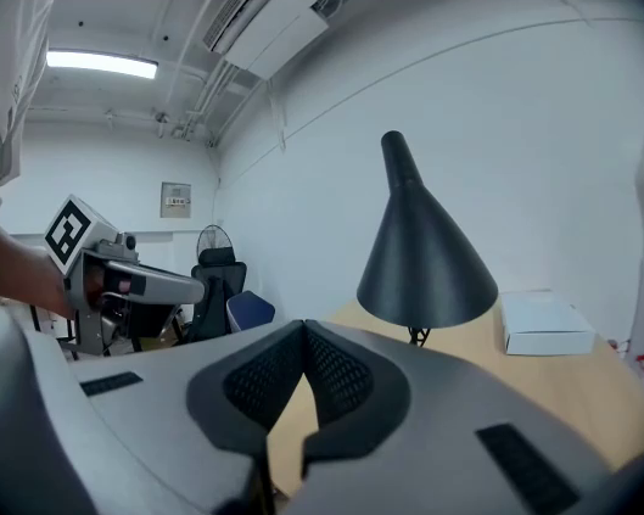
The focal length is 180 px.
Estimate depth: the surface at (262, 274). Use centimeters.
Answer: It's about 202.3 cm away.
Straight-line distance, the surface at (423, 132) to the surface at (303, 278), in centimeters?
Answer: ~136.8 cm
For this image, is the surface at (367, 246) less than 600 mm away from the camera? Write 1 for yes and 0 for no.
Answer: 0
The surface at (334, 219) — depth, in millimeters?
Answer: It's about 1313 mm away.
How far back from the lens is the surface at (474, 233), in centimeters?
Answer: The camera is 77.1 cm from the surface at (474, 233).
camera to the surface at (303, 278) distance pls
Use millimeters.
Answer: I'd estimate 1585 mm.
